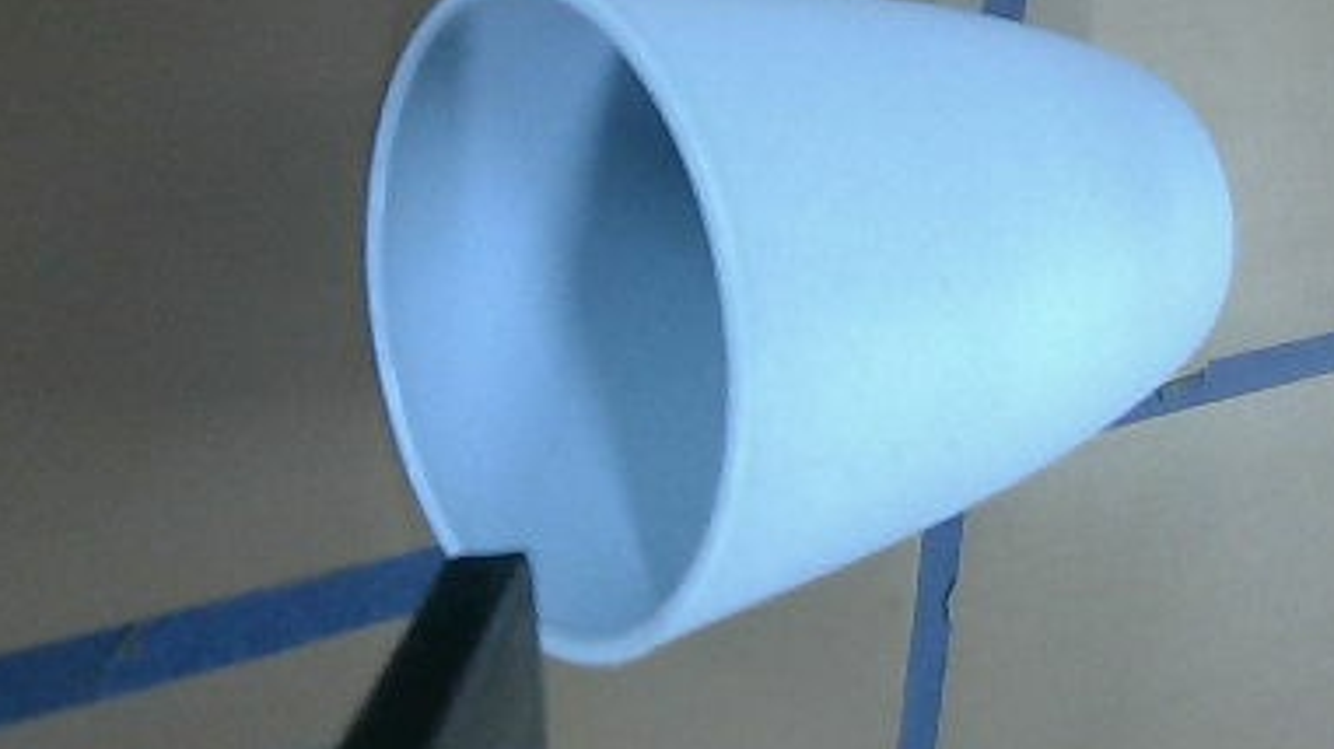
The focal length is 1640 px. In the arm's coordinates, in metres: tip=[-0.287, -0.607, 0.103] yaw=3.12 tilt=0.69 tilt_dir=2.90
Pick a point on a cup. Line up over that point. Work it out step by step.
Cup: at (751, 271)
Going straight down, the gripper lands at: (844, 467)
Error right in the image ≈ -0.011 m
Error up in the image ≈ 0.027 m
Image right, in the arm's axes = (cos(yaw), sin(yaw)) = (cos(3.12), sin(3.12)) = (-1.000, 0.022)
Image up, in the arm's axes = (-sin(yaw), cos(yaw)) = (-0.022, -1.000)
Move = error right × image right + error up × image up = -0.011 × (-1.000, 0.022) + 0.027 × (-0.022, -1.000) = (0.010, -0.027) m
Goal = tip + move = (-0.287, -0.607) + (0.010, -0.027) = (-0.277, -0.634) m
Distance to move = √(0.010² + (-0.027)²) = 0.029 m
Already lined up (within 0.02 m)? 0.029 ≥ 0.02, so no
